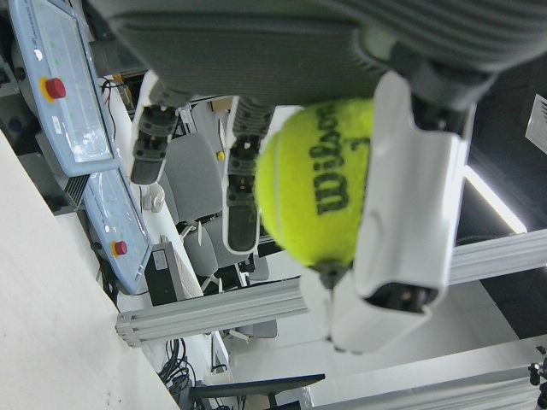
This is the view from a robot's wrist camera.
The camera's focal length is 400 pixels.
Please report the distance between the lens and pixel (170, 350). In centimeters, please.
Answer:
100.0 cm.
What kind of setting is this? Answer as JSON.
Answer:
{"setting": "indoor lab or workshop"}
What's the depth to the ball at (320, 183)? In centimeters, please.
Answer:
10.6 cm.
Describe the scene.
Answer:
A robotic hand with white and dark grey fingers holds a yellow-green tennis ball close to the camera. Behind it is a tilted view of a workspace with a pale surface, metal frame bars, grey chairs, cables and two blue-framed control panels with red buttons. A bright strip light shows against a dark ceiling on the right.
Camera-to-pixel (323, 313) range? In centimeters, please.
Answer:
10.6 cm.
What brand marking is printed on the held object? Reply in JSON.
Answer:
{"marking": "Wilson"}
